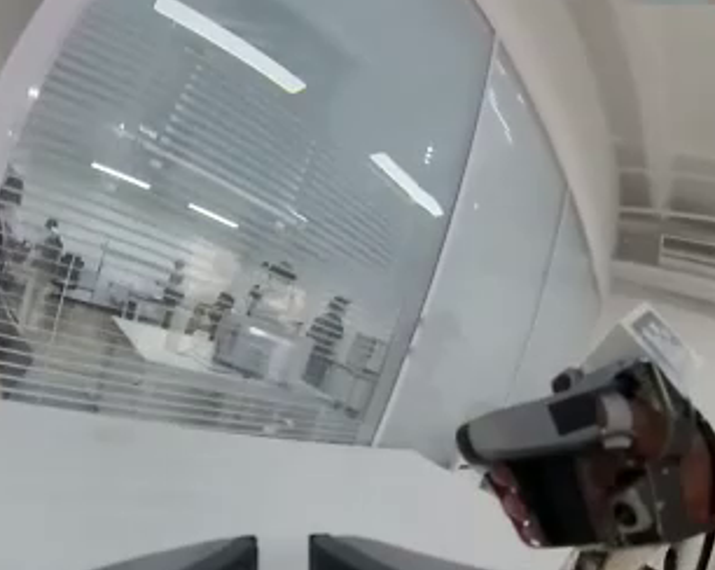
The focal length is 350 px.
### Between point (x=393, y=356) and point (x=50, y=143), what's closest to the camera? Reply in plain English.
It's point (x=50, y=143).

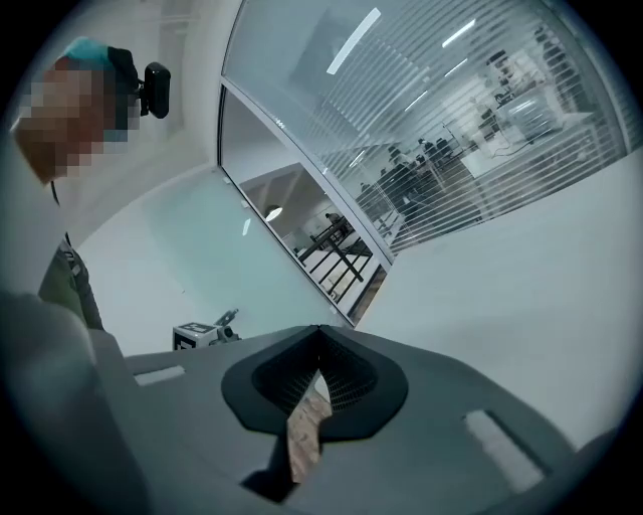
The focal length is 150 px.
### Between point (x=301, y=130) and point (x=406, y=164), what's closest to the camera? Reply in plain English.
It's point (x=406, y=164).

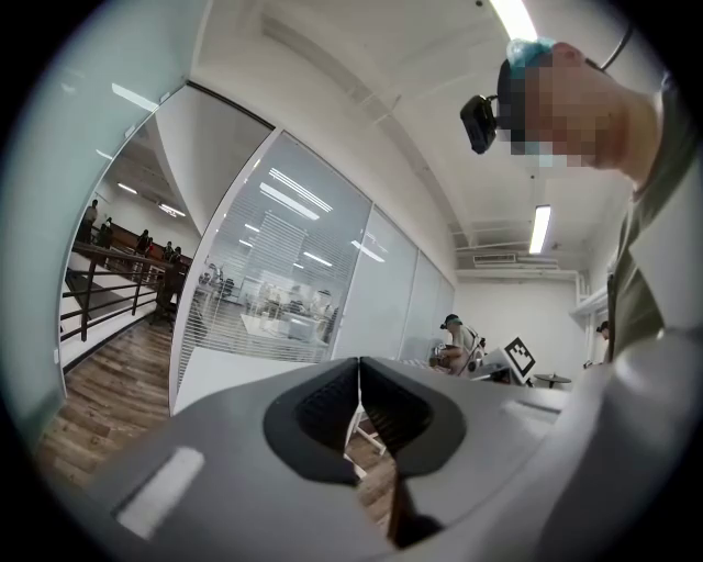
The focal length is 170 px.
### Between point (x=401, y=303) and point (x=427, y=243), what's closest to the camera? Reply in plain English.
It's point (x=401, y=303).

